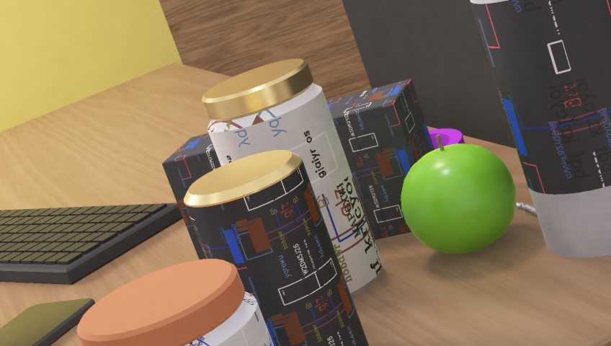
How far into the scene is the point at <468, 107>, counting from the camera?
(a) 84.1 cm
(b) 181.7 cm
(c) 392.7 cm
Answer:
b
How far into the scene is the point at <73, 298>, counting from the camera?
(a) 64.0 cm
(b) 99.0 cm
Answer:
b
How far into the scene is the point at <473, 36>, counting from the camera?
(a) 95.6 cm
(b) 170.5 cm
Answer:
b
How far into the scene is the point at <132, 251>, counting from the camera?
(a) 499.4 cm
(b) 105.9 cm
(c) 230.0 cm
Answer:
b
How far into the scene is the point at <596, 202>, counting from the camera?
(a) 141.3 cm
(b) 70.8 cm
Answer:
b
